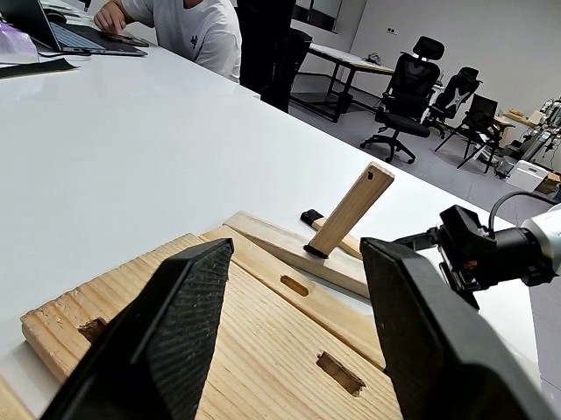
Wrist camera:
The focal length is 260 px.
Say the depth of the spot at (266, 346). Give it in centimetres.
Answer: 20 cm
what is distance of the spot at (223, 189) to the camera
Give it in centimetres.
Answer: 39 cm
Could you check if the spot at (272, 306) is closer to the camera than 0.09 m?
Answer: no
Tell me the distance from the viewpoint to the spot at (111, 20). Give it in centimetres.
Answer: 87 cm
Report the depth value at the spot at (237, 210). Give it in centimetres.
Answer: 37 cm
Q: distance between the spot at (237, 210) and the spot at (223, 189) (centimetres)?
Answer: 5 cm
